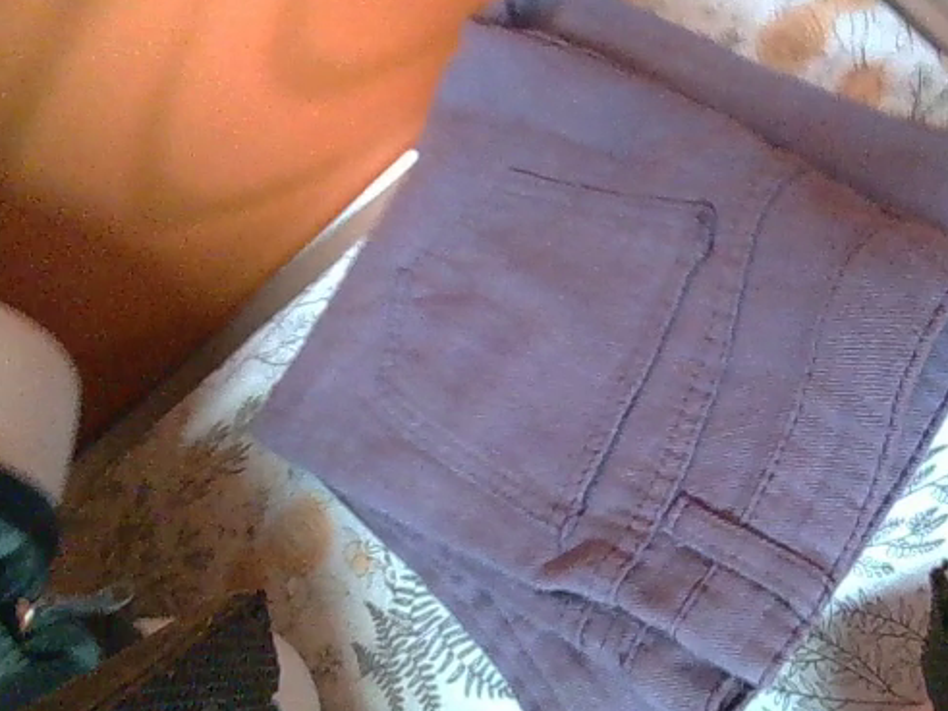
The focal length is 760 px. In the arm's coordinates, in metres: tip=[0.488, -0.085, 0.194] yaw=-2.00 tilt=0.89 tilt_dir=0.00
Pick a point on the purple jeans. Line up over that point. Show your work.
Purple jeans: pixel (659, 346)
Where the gripper would land: (820, 615)
Offset right in the picture: about -0.048 m
Offset up in the picture: about 0.090 m
Picture right, in the arm's axes = (cos(yaw), sin(yaw)) = (cos(-2.00), sin(-2.00)) = (-0.416, -0.909)
Picture up, in the arm's axes = (-sin(yaw), cos(yaw)) = (0.909, -0.416)
Move = offset right * picture right + offset up * picture up = -0.048 * (-0.416, -0.909) + 0.090 * (0.909, -0.416) = (0.102, 0.006) m
New position = tip + move = (0.488, -0.085) + (0.102, 0.006) = (0.590, -0.079) m
Distance to move = sqrt(0.102^2 + 0.006^2) = 0.102 m
Lined up already (within 0.02 m)? 0.102 >= 0.02, so no
